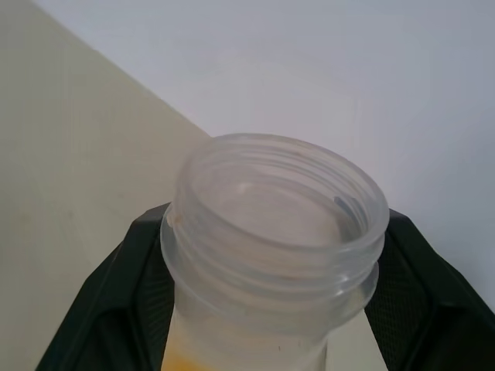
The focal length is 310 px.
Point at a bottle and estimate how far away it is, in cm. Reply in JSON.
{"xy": [291, 196], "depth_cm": 8.2}
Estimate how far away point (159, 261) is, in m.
0.066
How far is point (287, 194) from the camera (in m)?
0.082
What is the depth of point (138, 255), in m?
0.063
